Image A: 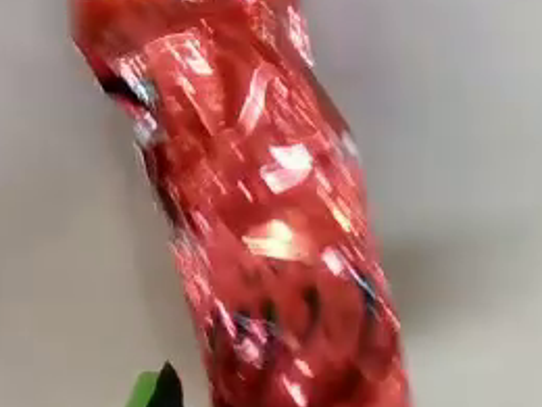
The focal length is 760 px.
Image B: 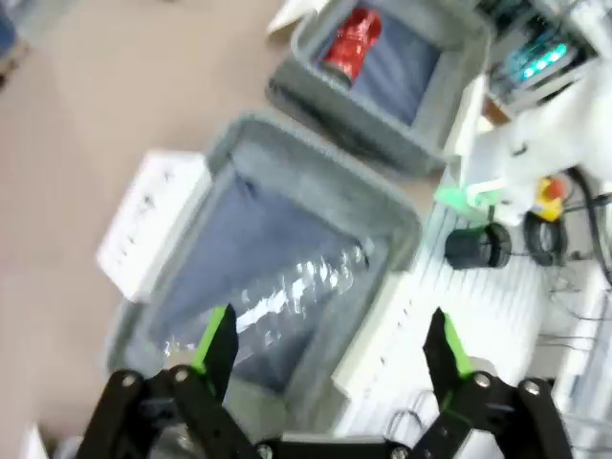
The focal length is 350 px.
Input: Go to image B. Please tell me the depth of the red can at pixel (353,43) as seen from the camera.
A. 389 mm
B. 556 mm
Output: A. 389 mm
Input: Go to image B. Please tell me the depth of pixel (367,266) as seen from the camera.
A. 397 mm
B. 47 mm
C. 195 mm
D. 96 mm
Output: A. 397 mm
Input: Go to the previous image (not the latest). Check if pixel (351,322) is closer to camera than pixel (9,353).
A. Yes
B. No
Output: A. Yes
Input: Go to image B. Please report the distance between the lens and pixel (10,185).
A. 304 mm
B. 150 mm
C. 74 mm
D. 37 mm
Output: A. 304 mm
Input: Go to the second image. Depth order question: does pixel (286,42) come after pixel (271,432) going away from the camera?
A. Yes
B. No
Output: A. Yes
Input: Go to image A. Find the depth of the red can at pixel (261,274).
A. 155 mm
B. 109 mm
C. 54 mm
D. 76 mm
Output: A. 155 mm
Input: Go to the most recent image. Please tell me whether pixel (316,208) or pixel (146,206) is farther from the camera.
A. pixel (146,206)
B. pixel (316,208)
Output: B. pixel (316,208)
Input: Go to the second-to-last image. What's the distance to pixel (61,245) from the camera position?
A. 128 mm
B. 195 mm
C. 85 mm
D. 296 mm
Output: B. 195 mm
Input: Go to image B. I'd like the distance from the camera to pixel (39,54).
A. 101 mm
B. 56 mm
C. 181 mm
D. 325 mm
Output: D. 325 mm
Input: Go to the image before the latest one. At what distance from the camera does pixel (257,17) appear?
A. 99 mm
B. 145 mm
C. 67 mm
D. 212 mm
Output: B. 145 mm
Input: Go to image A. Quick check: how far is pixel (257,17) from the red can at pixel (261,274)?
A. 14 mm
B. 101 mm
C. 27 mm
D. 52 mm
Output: D. 52 mm
